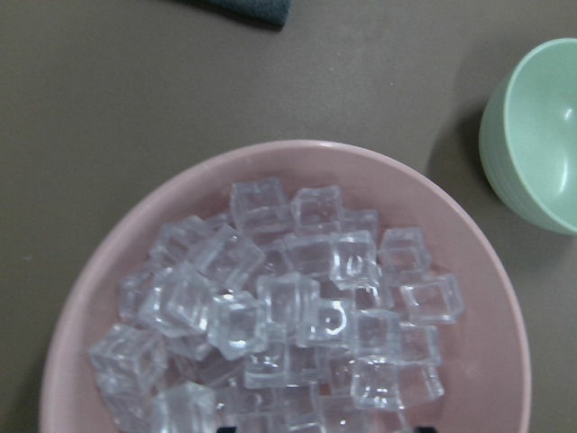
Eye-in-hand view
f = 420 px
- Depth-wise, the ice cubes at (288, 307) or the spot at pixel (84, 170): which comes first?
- the ice cubes at (288, 307)
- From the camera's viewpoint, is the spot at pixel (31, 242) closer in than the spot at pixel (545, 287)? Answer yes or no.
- yes
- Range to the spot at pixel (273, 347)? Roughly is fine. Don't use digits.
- eight inches
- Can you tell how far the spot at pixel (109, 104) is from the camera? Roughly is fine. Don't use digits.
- ten inches
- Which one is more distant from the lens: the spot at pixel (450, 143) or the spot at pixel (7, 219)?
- the spot at pixel (450, 143)
